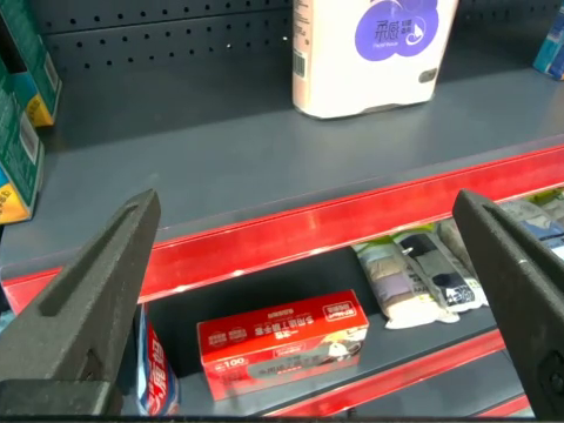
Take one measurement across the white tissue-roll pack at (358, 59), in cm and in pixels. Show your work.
Physical size ≈ 14.7 cm
Endpoints: (293, 59), (441, 59)
Size in pixels = 441 - 293 = 148 px
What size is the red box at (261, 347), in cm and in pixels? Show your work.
Physical size ≈ 23.7 cm
Endpoints: (202, 363), (367, 321)
Size in pixels = √((367 - 202)² + (363 - 321)²) = 170 px
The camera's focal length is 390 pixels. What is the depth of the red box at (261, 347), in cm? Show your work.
Distance = focal length × physical size / size in pixels = 390 × 23.7 / 170 = 54.4 cm
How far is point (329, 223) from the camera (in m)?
0.300
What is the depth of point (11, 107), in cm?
29.1
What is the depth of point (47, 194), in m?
0.307
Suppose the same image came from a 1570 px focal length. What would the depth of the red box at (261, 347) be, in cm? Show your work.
Distance = focal length × physical size / size in pixels = 1570 × 23.7 / 170 = 218.9 cm
